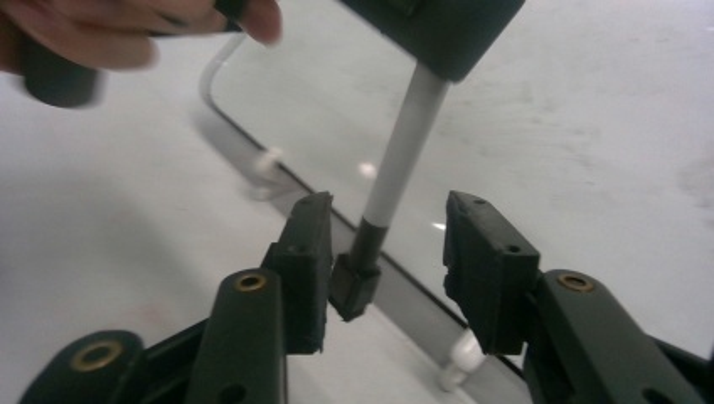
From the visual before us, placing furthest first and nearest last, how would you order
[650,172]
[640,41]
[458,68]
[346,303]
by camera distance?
[640,41], [650,172], [346,303], [458,68]

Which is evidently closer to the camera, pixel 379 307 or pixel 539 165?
pixel 539 165

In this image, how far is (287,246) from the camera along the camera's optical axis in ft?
0.25

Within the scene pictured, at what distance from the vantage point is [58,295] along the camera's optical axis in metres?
0.19

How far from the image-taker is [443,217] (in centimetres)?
19.9

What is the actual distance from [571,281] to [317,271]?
49mm

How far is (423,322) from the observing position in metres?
0.21

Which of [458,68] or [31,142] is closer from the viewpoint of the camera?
[458,68]

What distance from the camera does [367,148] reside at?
0.756 ft

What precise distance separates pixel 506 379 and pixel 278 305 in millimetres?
176

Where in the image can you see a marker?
(396, 177)

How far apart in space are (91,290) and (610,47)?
309mm

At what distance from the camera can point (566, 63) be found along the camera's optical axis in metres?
0.21

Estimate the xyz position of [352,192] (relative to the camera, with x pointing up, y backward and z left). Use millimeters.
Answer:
(5, -223, 2)

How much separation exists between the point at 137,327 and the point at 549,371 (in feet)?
0.61

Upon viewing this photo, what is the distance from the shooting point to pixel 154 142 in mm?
294

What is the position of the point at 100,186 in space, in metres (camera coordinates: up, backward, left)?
(0.011, -0.248, 0.175)

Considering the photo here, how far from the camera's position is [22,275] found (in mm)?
191
